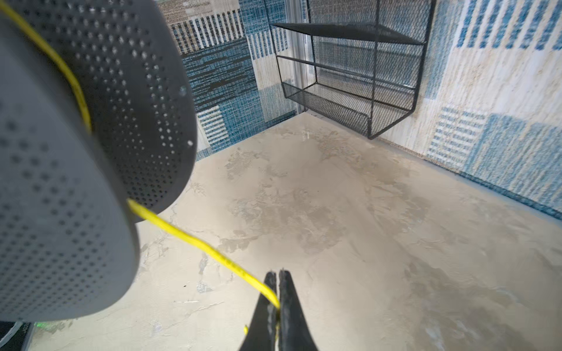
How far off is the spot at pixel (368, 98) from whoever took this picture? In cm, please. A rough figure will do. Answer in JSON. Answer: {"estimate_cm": 48}
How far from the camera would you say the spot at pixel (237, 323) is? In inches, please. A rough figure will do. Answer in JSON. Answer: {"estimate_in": 10}
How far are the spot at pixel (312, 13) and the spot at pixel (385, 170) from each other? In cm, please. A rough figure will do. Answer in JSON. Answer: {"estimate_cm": 43}
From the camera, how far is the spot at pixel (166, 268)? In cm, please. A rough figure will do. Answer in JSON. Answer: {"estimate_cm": 34}
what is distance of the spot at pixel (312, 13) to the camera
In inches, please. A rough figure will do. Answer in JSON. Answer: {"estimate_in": 21}
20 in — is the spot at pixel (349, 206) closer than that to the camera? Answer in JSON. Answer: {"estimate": true}
